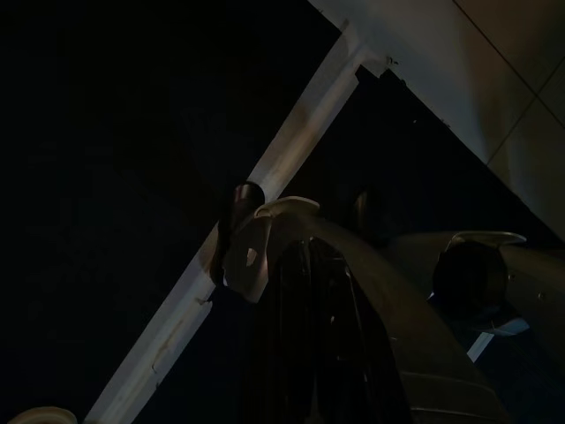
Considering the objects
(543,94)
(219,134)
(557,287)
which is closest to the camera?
(557,287)

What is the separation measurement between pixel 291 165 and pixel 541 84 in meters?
0.60

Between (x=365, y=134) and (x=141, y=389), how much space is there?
2.277 feet

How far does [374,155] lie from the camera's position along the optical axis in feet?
2.40

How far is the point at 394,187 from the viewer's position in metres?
0.76

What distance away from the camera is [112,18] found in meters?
0.57

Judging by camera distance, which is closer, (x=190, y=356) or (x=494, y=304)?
(x=494, y=304)

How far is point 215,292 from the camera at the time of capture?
724 mm

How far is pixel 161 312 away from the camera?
0.71 metres

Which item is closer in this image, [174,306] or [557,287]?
[557,287]

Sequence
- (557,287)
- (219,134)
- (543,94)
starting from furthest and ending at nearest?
(543,94), (219,134), (557,287)

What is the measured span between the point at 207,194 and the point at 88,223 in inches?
8.53

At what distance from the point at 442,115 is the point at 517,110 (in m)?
0.20

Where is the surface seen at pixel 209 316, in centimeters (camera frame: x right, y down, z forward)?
(-15.1, 21.6, 73.1)

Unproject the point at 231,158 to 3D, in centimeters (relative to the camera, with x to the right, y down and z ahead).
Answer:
(-9.7, -9.9, 67.4)

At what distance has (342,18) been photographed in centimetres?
65.8

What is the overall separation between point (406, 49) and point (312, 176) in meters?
0.31

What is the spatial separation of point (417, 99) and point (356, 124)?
13.8 centimetres

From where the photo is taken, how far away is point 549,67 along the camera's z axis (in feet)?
2.56

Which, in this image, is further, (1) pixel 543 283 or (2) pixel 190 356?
(2) pixel 190 356

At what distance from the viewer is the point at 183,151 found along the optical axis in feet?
2.14

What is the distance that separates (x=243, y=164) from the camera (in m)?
0.68

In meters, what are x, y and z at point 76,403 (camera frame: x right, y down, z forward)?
(-0.411, 0.382, 0.709)
